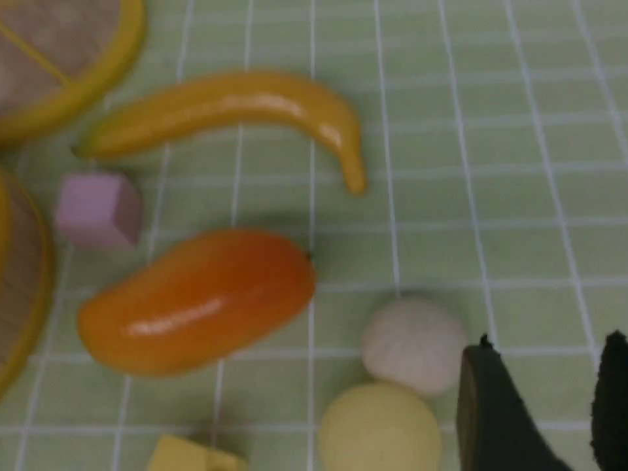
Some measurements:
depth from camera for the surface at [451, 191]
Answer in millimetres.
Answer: Somewhere near 381 mm.
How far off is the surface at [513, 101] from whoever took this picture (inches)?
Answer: I'd estimate 16.4 in.
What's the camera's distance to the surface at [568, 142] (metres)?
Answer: Estimated at 0.393 m.
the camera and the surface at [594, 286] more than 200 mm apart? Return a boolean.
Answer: true
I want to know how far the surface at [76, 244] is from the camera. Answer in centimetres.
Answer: Roughly 37.8 cm.
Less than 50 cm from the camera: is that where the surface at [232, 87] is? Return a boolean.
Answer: true
